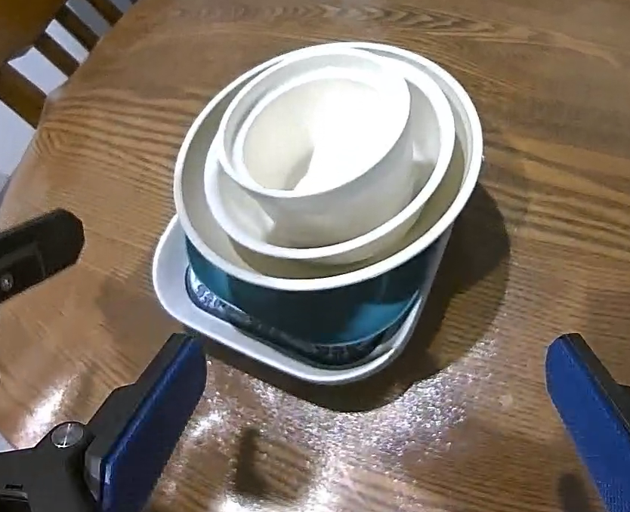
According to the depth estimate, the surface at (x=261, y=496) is 21cm from the camera.
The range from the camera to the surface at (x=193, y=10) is 44cm.
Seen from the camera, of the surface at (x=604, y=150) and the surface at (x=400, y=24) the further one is the surface at (x=400, y=24).
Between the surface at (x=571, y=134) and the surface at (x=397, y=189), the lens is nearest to the surface at (x=397, y=189).
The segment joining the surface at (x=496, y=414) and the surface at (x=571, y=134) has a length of 18cm.
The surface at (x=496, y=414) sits 20cm from the camera.
